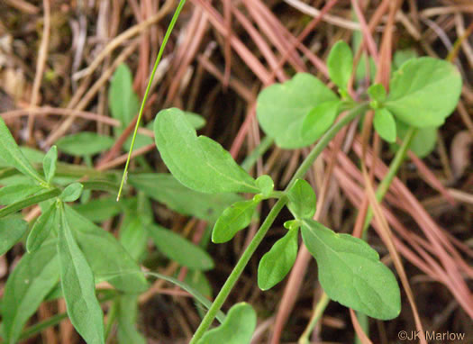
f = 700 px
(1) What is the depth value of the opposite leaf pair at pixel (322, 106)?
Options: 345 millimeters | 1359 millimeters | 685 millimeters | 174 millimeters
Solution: 174 millimeters
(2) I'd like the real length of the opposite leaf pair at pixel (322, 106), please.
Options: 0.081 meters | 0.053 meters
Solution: 0.053 meters
